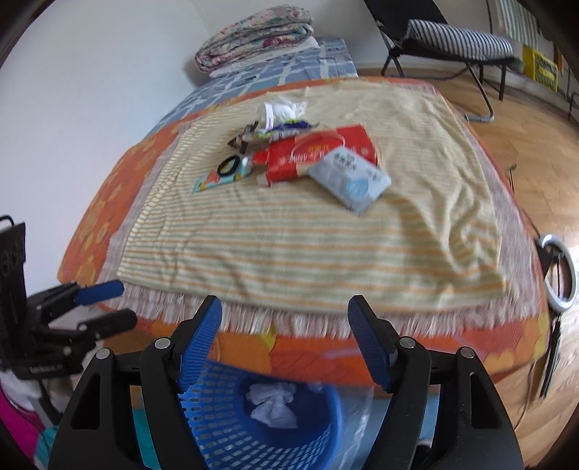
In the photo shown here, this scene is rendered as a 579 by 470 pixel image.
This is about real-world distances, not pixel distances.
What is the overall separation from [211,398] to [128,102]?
48.81 inches

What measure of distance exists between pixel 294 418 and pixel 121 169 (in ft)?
3.080

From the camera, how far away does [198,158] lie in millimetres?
370

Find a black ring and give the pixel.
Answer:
(228, 166)

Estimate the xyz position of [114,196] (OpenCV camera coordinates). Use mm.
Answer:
(-511, -132, 514)

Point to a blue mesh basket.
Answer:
[224, 426]

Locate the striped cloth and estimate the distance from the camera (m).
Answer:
(308, 246), 0.213 m

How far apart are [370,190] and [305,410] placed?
1.375 feet

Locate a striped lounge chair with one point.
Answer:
(456, 39)

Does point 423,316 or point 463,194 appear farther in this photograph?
point 463,194

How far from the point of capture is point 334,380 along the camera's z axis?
15.2cm

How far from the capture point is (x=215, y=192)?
30.3cm

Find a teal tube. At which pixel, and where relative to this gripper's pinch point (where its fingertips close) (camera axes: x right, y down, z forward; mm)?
[216, 178], offset (-102, -128, 182)

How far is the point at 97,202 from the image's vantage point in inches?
22.90

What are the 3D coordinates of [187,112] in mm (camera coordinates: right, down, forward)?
(-414, -541, 767)

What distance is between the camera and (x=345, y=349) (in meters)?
0.163

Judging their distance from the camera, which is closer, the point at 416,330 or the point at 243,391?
the point at 416,330

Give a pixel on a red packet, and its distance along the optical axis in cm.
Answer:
(311, 152), 26.0 cm

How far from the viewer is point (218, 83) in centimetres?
93.1

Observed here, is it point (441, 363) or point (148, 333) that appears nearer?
point (441, 363)

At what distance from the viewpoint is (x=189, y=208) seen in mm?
303

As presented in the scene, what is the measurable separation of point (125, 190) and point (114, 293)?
1.468 ft

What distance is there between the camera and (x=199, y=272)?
0.238m
